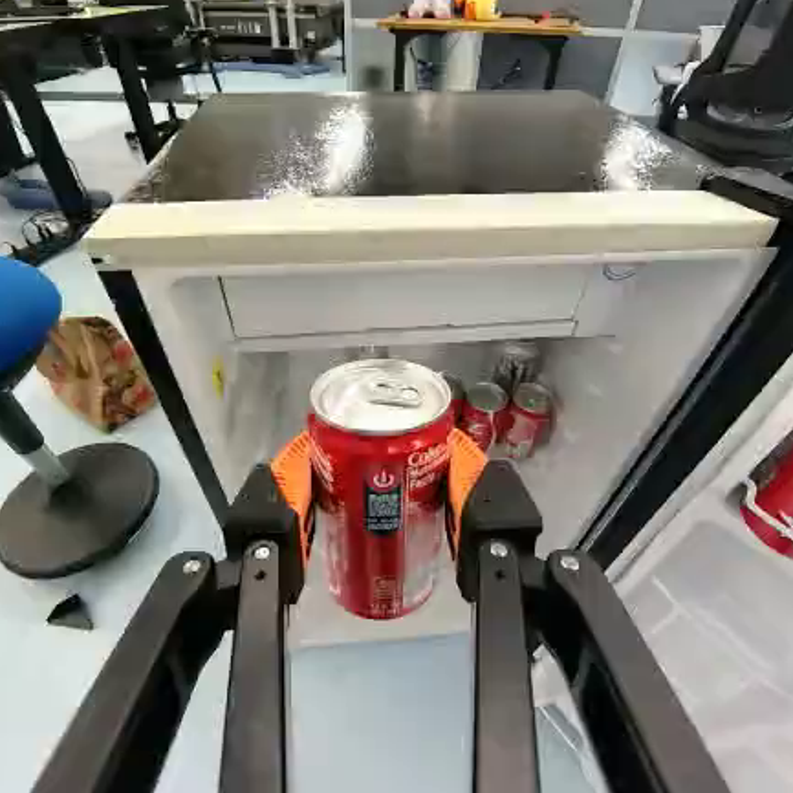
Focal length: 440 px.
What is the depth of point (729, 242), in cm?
28.3
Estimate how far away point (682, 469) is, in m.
0.393
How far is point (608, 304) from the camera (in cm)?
42.3
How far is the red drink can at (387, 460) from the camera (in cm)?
17.3
